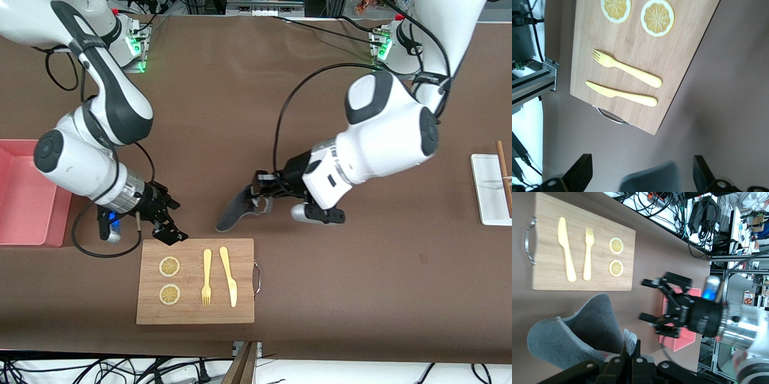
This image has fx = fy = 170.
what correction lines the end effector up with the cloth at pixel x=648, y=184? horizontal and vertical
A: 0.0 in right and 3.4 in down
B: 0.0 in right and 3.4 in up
A: 0.0 in right and 3.4 in down
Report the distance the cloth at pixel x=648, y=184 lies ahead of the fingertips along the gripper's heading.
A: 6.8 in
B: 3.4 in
B: 3.4 in
